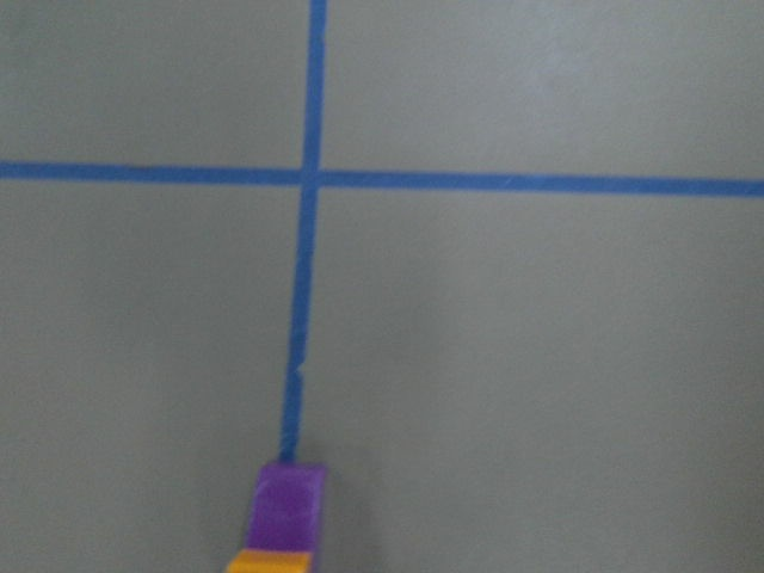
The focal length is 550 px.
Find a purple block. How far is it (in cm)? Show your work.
Pixel: (284, 519)
Opposite edges: (253, 504), (320, 510)
Apparent size = √((320 - 253)² + (510 - 504)²) = 67 px
True size ≈ 3.0 cm
Distance = focal length × true size / apparent size = 550 × 3.0 / 67 = 24.6 cm
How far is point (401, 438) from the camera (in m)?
0.281
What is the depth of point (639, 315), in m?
0.289
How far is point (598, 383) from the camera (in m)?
0.284
